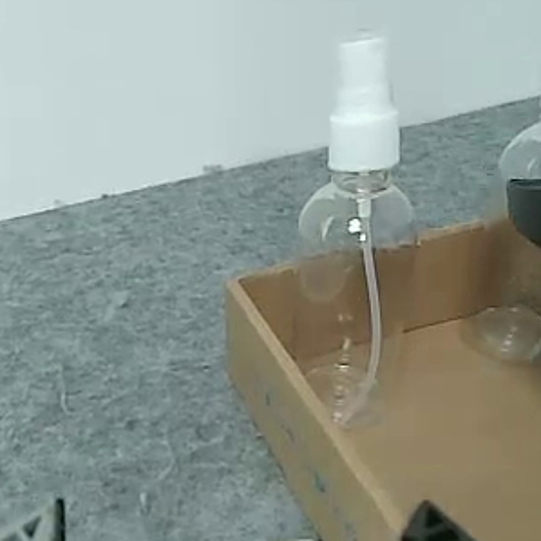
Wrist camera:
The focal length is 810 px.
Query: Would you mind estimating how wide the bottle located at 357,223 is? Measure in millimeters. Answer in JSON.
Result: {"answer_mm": 39}
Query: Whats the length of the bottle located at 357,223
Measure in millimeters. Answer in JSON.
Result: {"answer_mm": 134}
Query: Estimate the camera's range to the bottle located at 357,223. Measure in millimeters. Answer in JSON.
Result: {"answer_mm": 270}
